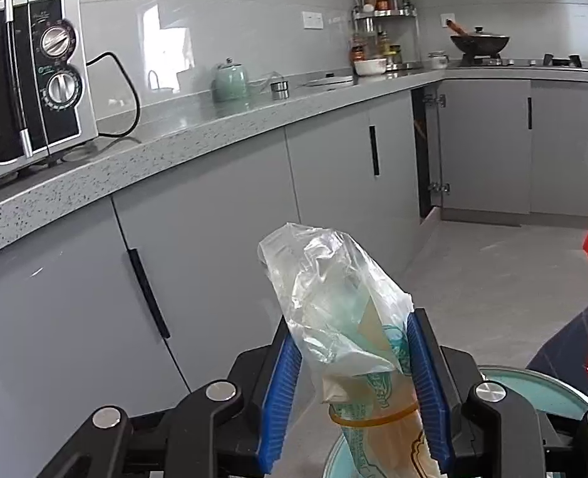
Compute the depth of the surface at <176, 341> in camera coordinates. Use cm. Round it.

Approx. 58 cm

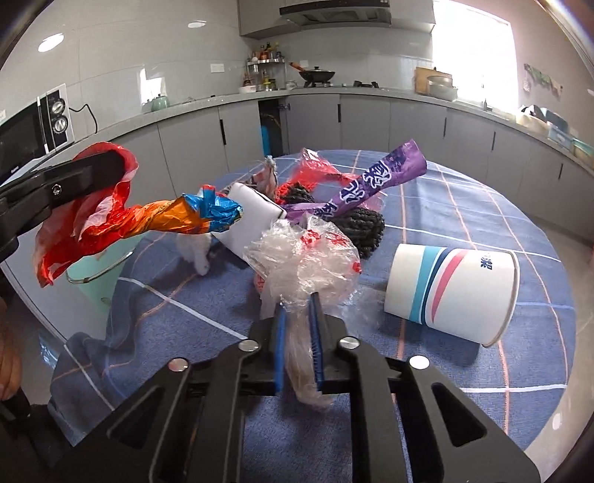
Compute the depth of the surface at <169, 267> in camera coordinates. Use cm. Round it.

Approx. 20 cm

